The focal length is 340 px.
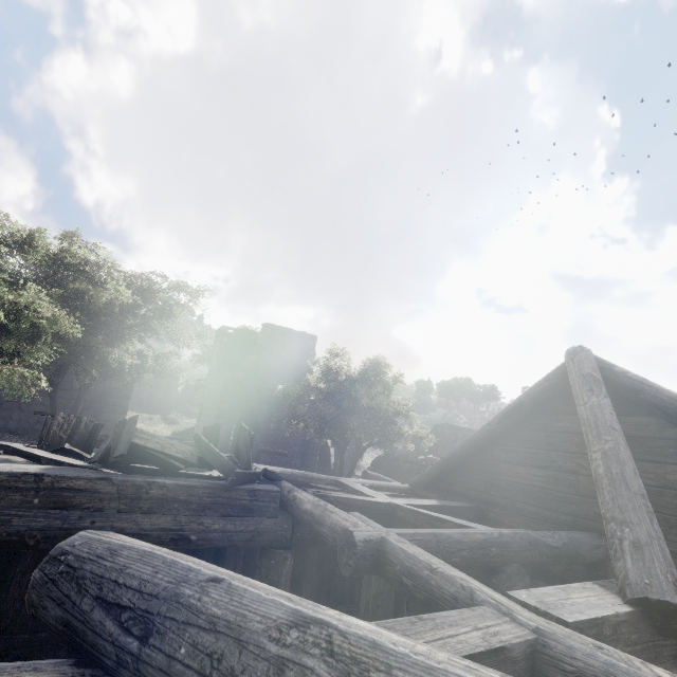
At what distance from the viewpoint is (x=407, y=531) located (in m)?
3.88

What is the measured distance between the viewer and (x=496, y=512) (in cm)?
703

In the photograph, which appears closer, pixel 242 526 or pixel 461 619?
pixel 461 619

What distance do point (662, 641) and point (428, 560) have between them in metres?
1.91

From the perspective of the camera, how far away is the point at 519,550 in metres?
4.44

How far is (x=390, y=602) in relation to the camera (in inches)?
230

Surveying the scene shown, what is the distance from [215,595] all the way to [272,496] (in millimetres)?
4361

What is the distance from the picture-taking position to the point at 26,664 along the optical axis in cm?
125

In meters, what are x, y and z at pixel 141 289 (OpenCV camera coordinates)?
(-8.20, -2.04, 14.07)

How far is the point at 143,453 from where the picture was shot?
5.02 metres

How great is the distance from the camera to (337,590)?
824cm

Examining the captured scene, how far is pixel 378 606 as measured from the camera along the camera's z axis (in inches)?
228

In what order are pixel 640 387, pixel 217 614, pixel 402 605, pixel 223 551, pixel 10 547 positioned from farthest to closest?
pixel 223 551 → pixel 402 605 → pixel 640 387 → pixel 10 547 → pixel 217 614

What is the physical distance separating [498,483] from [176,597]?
300 inches

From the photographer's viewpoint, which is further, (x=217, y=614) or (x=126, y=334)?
(x=126, y=334)

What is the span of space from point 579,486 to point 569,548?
144 cm

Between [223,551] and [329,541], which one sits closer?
[329,541]

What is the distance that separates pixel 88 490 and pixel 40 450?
1.28 m

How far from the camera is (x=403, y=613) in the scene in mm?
6066

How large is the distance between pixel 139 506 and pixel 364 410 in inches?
527

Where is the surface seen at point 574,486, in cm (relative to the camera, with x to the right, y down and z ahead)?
(425, 265, 608)

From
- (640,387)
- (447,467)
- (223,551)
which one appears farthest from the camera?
(447,467)

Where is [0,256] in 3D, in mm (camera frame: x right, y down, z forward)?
(-8237, -1998, 8250)
